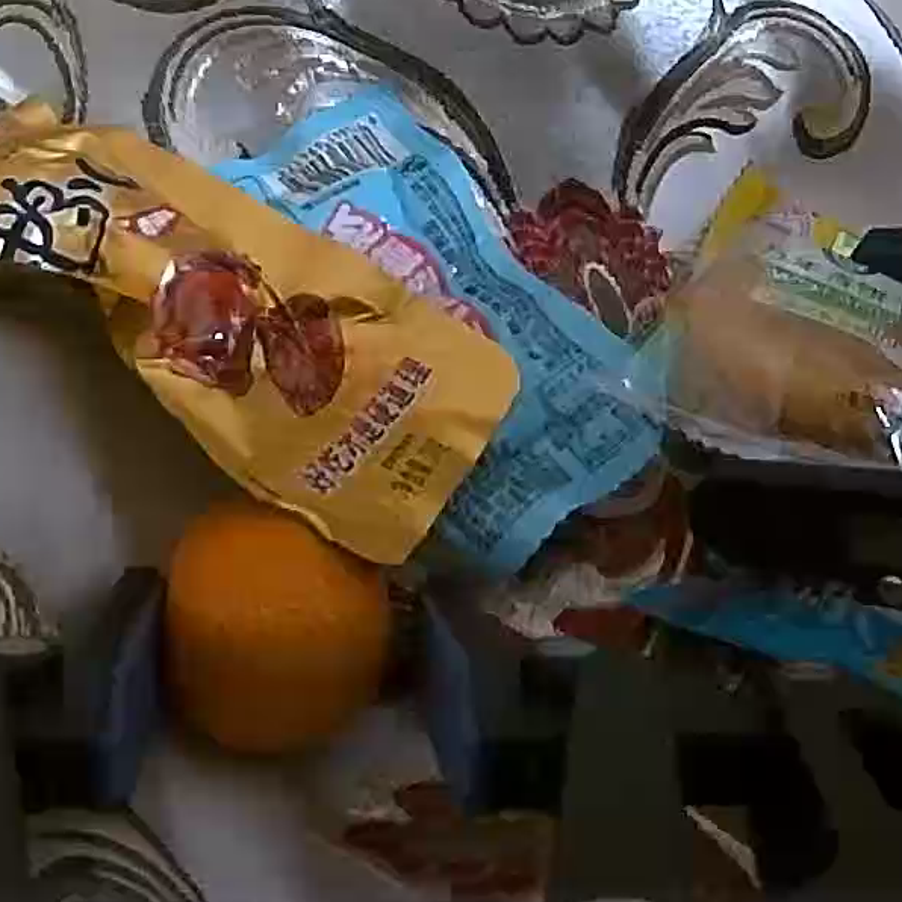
Operator: If the blue packet seen at (565, 391) stays put and the yellow snack pouch is nudged sideways toward it, is the yellow snack pouch nudged left or right?
Robot: Right.
Operator: Slicing the image top to bottom at a point between the blue packet seen at (565, 391) and the orange seen at (276, 628), would the blue packet seen at (565, 391) be in the right or left half?
Robot: Right.
Operator: If the orange seen at (276, 628) drifted to the right in the image, would it gain clearance from the bun?
Robot: No.
Operator: If the yellow snack pouch started tipping sideways toward the bun, which side of the yellow snack pouch, right or left as the camera sees it, would need a brace?
Robot: Right.
